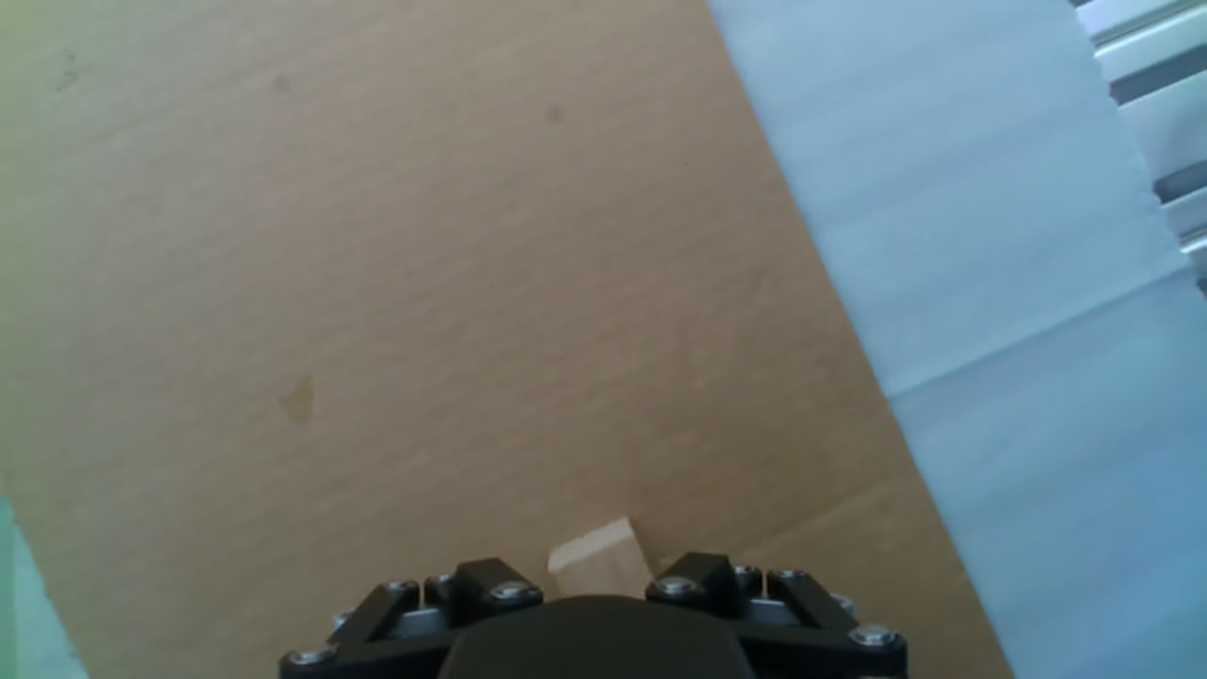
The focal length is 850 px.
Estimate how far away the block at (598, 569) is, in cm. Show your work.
Physical span: about 2.8 cm
Endpoints: (558, 586), (643, 552)
Apparent span = sqrt((643 - 558)^2 + (586 - 552)^2) = 92 px
Depth = focal length * physical span / apparent span = 850 * 2.8 / 92 = 25.9 cm
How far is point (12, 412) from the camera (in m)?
0.287
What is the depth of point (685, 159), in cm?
30.0
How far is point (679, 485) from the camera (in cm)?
29.5
